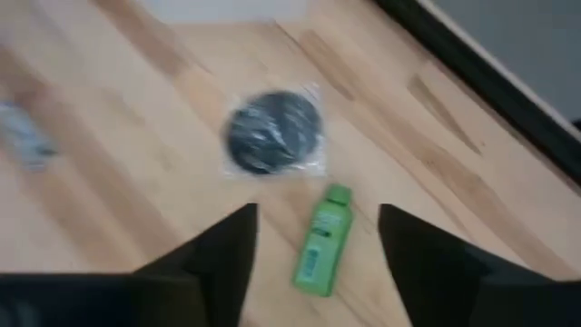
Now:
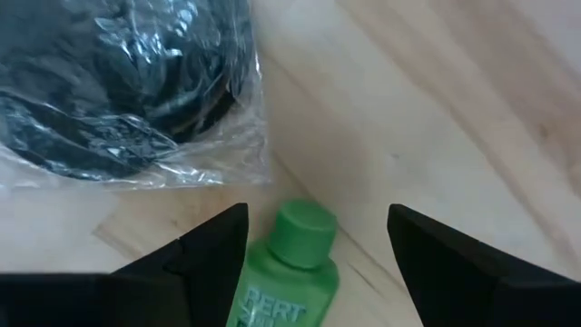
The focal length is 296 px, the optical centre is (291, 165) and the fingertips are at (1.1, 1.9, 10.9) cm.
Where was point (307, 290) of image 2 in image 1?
[341, 211]
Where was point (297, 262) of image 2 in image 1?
[337, 200]
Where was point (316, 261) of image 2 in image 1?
[344, 200]
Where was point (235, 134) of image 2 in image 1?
[312, 160]
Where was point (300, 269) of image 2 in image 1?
[338, 203]
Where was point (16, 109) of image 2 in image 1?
[239, 153]
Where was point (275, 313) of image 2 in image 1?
[329, 221]
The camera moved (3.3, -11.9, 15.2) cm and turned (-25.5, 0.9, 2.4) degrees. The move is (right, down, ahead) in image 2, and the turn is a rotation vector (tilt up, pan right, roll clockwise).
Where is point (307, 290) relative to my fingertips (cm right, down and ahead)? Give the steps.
Match in image 1: (341, 211)
Lens distortion: small
With the camera's turn undone = (341, 211) rotated by (25.5, -0.9, -2.4) degrees = (337, 74)
Shift in y = 74 - 290 = -216 px
Pixels from centre = 74 - 165 = -91 px
Depth = (focal length * move down - pixels from centre * move ahead) / shift = (296 * (-11.9) - (-91) * 15.2) / (-216) = (-3522.4 - (-1383.2)) / (-216) = -2139.2 / (-216) = 9.9 cm
Right of the camera = (x - centre x) * depth / focal length = (307 - 291) * 9.9 / 296 = 0.5 cm
Down from the camera = (y - centre y) * depth / focal length = (290 - 165) * 9.9 / 296 = 4.2 cm
Offset = (right, down, depth) - fingertips = (0.5, 4.2, 9.9) - (1.1, 1.9, 10.9) = (-0.6, 2.3, -1.0) cm
Would closing now pinch that exact spot? no
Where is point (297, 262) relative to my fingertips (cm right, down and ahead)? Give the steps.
Match in image 1: (337, 200)
Lens distortion: small
With the camera's turn undone = (337, 200) rotated by (25.5, -0.9, -2.4) degrees = (333, 63)
Shift in y = 63 - 262 = -199 px
Pixels from centre = 63 - 165 = -102 px
Depth = (focal length * move down - pixels from centre * move ahead) / shift = (296 * (-11.9) - (-102) * 15.2) / (-199) = (-3522.4 - (-1550.4)) / (-199) = -1972 / (-199) = 9.9 cm
Right of the camera = (x - centre x) * depth / focal length = (297 - 291) * 9.9 / 296 = 0.2 cm
Down from the camera = (y - centre y) * depth / focal length = (262 - 165) * 9.9 / 296 = 3.2 cm
Offset = (right, down, depth) - fingertips = (0.2, 3.2, 9.9) - (1.1, 1.9, 10.9) = (-0.9, 1.3, -1.0) cm
Would closing now pinch that exact spot? yes
